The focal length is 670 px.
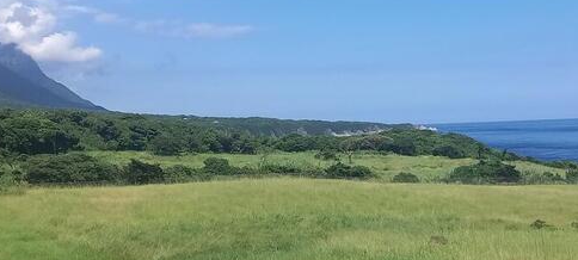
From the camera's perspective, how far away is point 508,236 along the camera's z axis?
2257 centimetres

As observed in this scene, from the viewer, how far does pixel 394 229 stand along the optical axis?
28766mm

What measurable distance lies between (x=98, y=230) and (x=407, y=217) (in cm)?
1499

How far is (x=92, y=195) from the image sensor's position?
35754mm

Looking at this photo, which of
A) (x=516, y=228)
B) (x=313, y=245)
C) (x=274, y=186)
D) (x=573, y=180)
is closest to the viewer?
(x=313, y=245)

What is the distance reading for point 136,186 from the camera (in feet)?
137

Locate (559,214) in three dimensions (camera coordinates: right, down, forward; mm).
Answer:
(14324, 4468, 34493)

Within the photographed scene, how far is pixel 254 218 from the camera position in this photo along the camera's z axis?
31.9 metres

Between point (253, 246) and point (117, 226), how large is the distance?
6.58 metres

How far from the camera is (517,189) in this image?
43.2 m

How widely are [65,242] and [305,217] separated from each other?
11.7m

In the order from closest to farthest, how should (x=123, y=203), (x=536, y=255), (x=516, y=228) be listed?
(x=536, y=255) → (x=516, y=228) → (x=123, y=203)

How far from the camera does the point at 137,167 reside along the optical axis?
229 ft

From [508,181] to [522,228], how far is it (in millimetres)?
35308

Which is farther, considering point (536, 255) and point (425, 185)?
point (425, 185)

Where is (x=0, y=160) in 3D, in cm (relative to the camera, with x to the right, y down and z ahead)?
(-3049, 328, 7487)

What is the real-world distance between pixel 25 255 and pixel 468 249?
1418cm

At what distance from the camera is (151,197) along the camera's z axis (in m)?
35.7

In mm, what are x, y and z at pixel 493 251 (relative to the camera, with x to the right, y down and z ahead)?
(5749, 3409, 18432)

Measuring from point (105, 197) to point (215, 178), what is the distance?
2064 cm

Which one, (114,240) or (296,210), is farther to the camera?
(296,210)

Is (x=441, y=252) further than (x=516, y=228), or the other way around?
(x=516, y=228)

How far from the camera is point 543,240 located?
21037 millimetres
